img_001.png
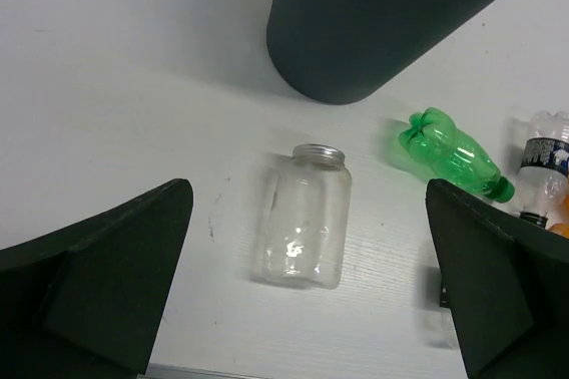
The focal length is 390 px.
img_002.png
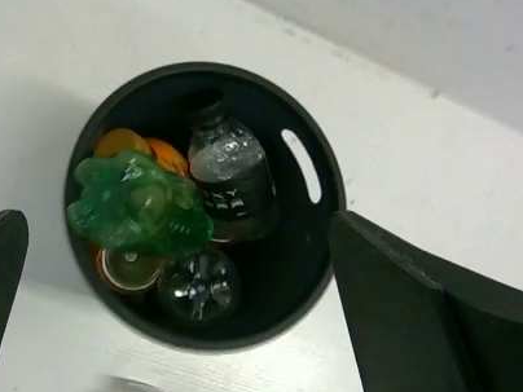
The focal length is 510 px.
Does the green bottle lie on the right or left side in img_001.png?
right

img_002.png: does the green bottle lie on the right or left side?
left

